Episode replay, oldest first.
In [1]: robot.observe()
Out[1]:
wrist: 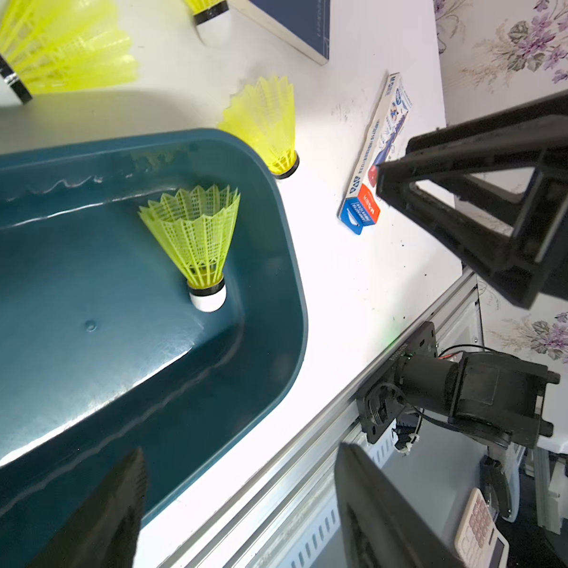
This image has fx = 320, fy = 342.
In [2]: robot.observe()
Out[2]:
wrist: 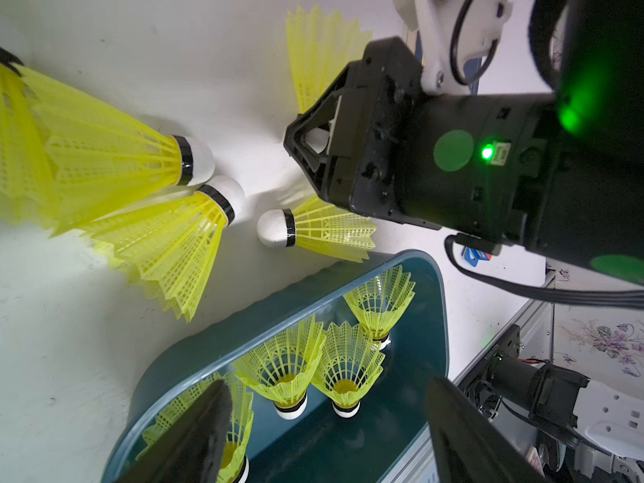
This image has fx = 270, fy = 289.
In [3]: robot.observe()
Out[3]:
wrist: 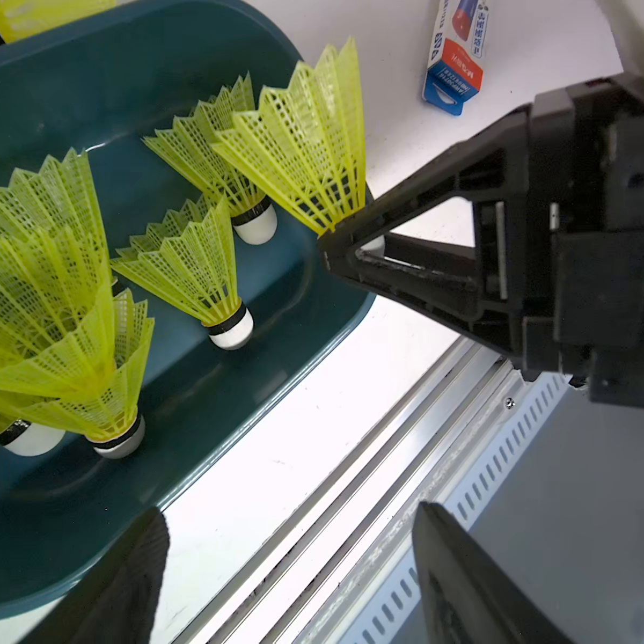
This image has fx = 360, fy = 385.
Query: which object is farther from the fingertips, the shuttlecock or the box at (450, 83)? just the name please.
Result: The box
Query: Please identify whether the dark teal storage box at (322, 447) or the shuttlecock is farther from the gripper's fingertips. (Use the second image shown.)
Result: The dark teal storage box
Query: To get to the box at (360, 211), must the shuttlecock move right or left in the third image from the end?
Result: Right
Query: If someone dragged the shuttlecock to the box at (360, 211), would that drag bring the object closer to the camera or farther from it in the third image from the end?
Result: Farther
